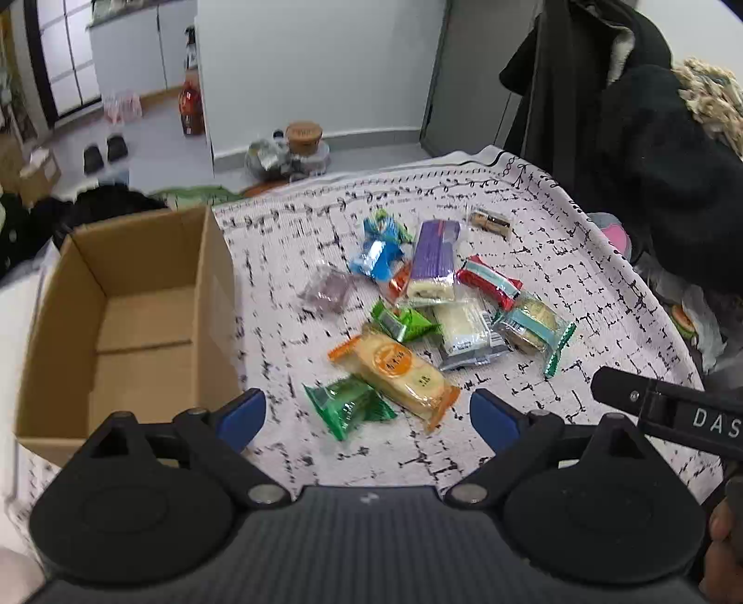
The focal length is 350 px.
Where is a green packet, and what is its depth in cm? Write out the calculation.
Pixel: (344, 403)
Endpoints: (319, 415), (375, 390)
Apparent size = sqrt((375 - 319)^2 + (415 - 390)^2) = 61 px
Physical size ≈ 4.3 cm
Distance = focal length * physical size / apparent size = 350 * 4.3 / 61 = 24.7 cm
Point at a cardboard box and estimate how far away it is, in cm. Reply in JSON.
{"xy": [135, 328], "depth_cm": 27.9}
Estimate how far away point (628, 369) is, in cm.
27.9
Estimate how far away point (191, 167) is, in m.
1.20
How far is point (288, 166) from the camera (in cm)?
112.5
